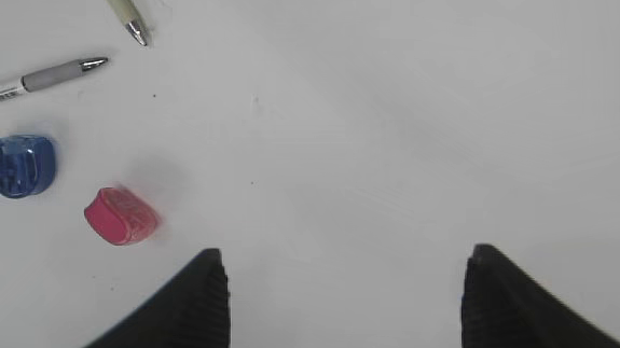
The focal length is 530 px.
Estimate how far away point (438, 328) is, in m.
0.35
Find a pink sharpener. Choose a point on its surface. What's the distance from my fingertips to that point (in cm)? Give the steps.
Where the fingertips would meet: at (342, 262), depth ≈ 12.1 cm
Pink sharpener: at (121, 216), depth ≈ 32.3 cm
Forward = object depth - fingertip depth = 32.3 - 12.1 = 20.2 cm
Right of the fingertips ≈ -13.6 cm
Down from the fingertips ≈ 1.4 cm
Distance = sqrt(forward^2 + right^2 + down^2) = sqrt(20.2^2 + (-13.6)^2 + 1.4^2) = 24.4 cm
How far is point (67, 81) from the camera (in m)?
0.35
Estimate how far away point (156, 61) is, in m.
0.35
